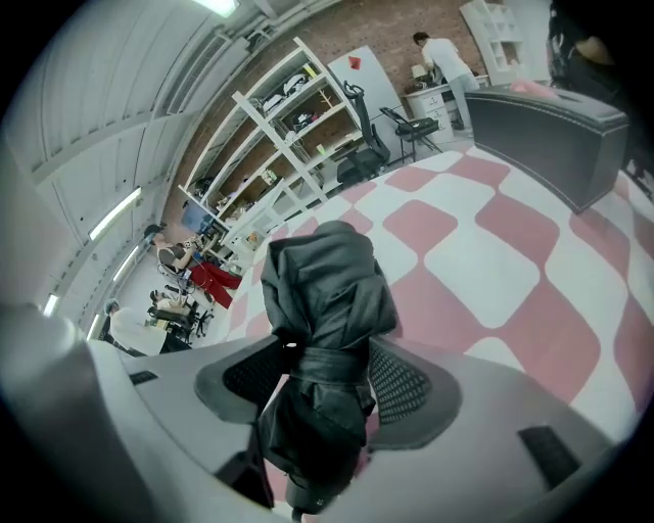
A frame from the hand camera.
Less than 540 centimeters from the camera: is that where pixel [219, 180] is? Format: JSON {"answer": true}
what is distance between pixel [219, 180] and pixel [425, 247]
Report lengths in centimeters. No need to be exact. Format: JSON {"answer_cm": 331}
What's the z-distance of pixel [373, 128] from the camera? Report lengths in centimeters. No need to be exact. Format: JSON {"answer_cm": 118}
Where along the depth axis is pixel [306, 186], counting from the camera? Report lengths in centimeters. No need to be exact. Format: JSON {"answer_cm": 286}
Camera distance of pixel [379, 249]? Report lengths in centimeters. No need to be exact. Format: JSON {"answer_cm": 20}
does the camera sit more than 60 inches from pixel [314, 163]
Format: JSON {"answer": true}
